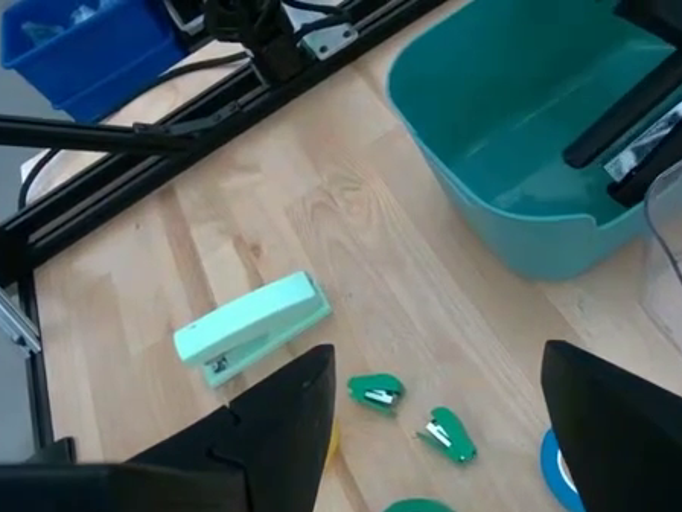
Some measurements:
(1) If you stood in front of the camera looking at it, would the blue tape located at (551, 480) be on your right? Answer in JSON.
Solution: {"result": "no"}
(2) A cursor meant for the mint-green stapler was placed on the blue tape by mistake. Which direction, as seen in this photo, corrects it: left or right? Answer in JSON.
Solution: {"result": "left"}
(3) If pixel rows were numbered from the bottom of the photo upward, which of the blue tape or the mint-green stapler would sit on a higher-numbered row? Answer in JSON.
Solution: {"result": "the mint-green stapler"}
